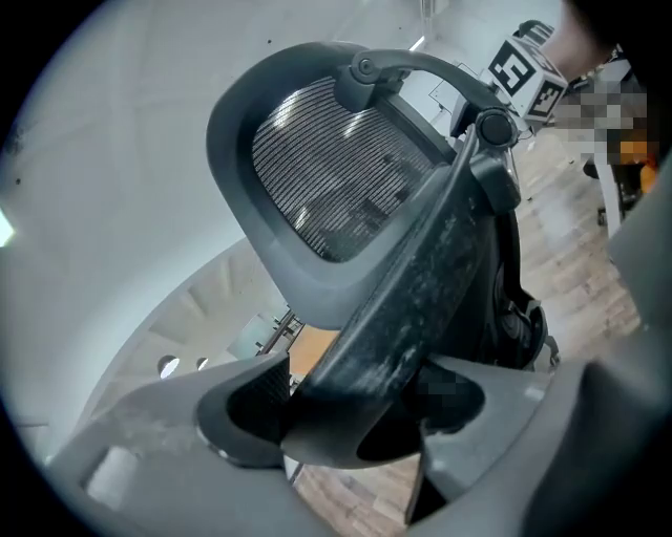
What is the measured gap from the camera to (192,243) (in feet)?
5.135

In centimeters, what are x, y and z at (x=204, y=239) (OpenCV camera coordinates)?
(-177.0, -42.7, 167.6)

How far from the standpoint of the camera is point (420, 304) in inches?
3.56

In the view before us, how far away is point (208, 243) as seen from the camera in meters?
1.693

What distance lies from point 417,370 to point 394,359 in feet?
0.069

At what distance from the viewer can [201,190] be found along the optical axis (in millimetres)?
1868

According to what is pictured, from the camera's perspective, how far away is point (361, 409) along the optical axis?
8.1 cm

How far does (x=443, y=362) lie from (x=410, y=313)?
1.47 inches

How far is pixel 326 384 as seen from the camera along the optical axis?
0.080 m

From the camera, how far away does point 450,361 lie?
0.076m

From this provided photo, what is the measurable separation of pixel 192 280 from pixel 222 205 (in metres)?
1.288

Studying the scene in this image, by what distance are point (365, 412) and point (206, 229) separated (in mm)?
2577

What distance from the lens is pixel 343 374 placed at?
0.269 ft

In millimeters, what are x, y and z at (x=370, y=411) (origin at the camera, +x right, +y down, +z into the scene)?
(19, 90, 81)

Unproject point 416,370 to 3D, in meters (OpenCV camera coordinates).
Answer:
(0.050, 0.064, 0.087)

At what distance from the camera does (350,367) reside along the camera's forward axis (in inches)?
3.25
